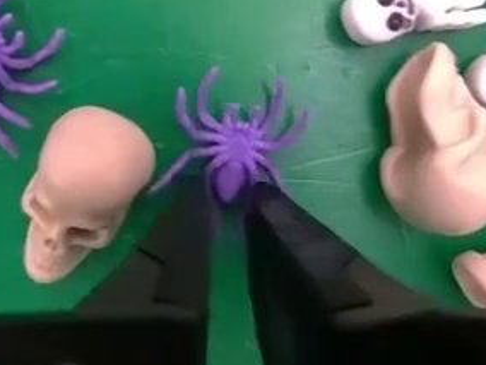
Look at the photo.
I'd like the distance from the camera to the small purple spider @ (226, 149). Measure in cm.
10.6 centimetres
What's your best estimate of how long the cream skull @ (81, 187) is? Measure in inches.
1.3 inches
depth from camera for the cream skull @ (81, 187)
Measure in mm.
89 millimetres
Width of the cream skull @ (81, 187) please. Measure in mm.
17 millimetres
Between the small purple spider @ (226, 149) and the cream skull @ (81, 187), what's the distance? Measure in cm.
3.0 centimetres
